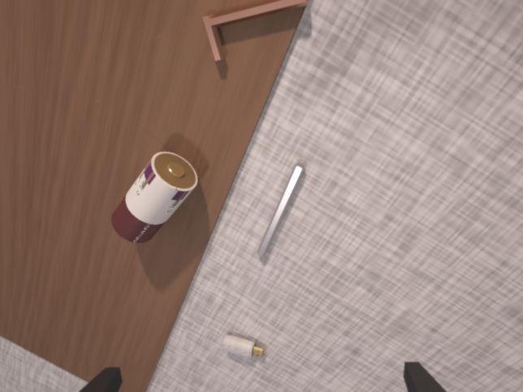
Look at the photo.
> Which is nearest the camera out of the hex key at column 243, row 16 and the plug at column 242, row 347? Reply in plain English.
The hex key is nearer.
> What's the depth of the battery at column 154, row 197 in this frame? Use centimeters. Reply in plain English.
About 21.1 cm from the camera.
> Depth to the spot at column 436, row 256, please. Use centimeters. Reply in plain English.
Depth: 20.8 cm.
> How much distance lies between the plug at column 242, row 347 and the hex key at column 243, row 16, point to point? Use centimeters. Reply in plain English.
Estimated: 20.6 cm.
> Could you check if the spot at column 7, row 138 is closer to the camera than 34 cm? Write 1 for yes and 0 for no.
1
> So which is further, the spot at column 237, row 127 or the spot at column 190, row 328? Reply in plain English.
the spot at column 190, row 328
